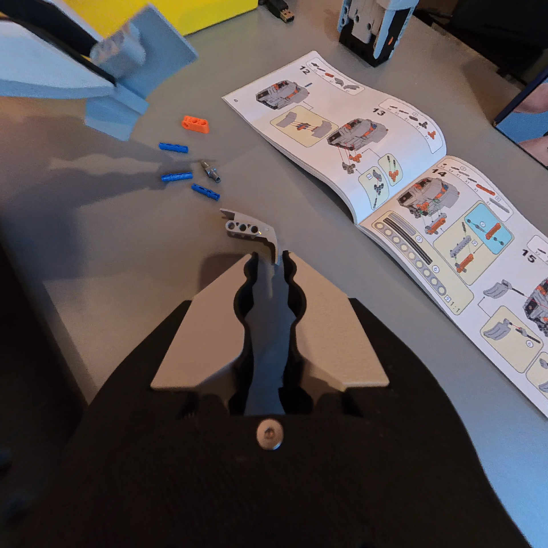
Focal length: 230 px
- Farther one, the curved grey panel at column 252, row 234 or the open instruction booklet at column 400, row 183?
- The open instruction booklet.
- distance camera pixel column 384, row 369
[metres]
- 0.068 m.
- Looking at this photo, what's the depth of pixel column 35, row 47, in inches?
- 3.1 in.
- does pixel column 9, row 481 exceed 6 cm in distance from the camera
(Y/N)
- Y.
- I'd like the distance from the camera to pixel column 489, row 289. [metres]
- 0.175 m.
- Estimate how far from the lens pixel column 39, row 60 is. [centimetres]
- 8.1 cm.
